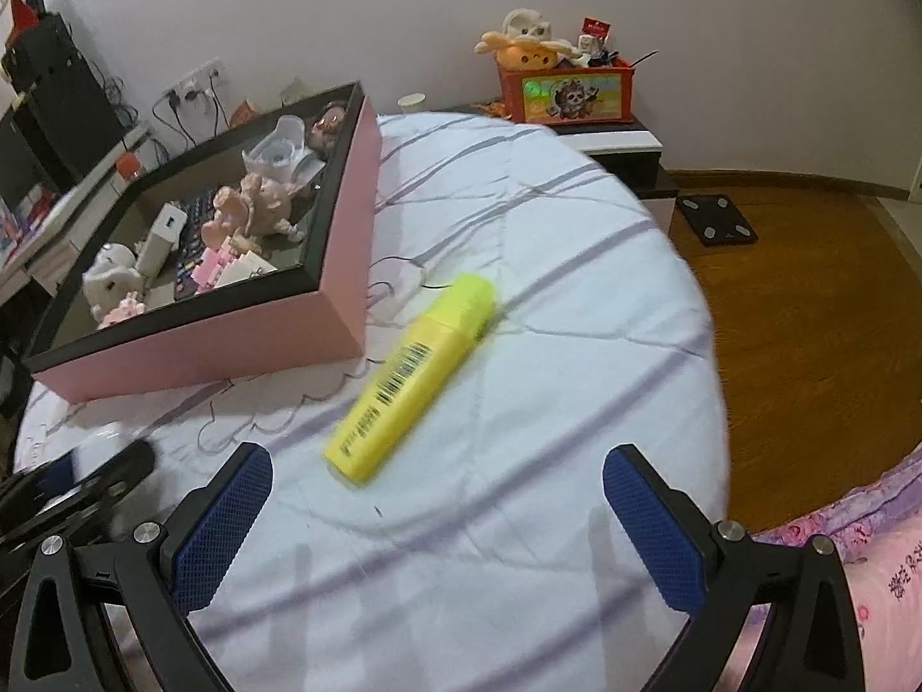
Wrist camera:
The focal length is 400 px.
[request] Where along the depth axis is the orange crate, counting from the camera?
[1] 58.1 in
[2] 30.7 in
[reply] [2] 30.7 in
[request] What's the minimum gripper opening that fits around the highlighter?
[1] 1.0 in
[2] 1.7 in
[3] 4.8 in
[4] 2.9 in
[reply] [1] 1.0 in
[request] Depth comparison between the black scale and the highlighter: which is farther?
[1] the black scale
[2] the highlighter
[reply] [1] the black scale
[request] What is the direct line distance between the black scale located at (716, 220) and the orange crate located at (572, 94)?
[1] 13.3 in
[2] 28.5 in
[3] 2.9 in
[4] 6.2 in
[reply] [2] 28.5 in
[request] How long is the highlighter from one end to the other?
[1] 6.5 in
[2] 2.5 in
[3] 4.1 in
[4] 1.6 in
[reply] [3] 4.1 in
